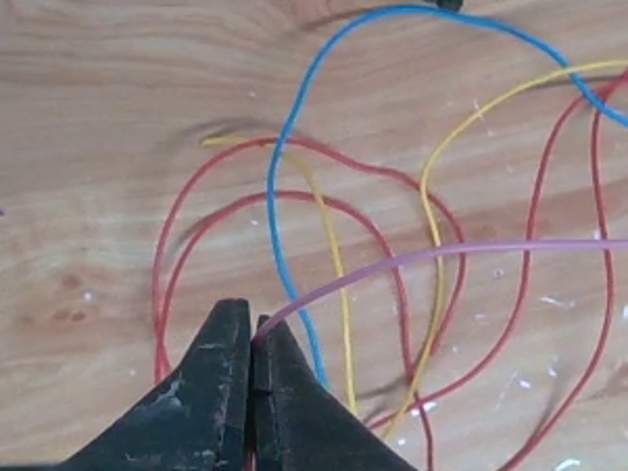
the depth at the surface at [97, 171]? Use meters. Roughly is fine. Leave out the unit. 0.26
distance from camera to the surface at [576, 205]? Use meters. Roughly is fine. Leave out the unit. 0.30
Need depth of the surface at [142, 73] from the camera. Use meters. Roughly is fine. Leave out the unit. 0.27
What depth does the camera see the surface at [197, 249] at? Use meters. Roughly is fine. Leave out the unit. 0.27
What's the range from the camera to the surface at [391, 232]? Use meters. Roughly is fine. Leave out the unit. 0.28
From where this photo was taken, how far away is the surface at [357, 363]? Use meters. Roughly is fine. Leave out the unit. 0.28
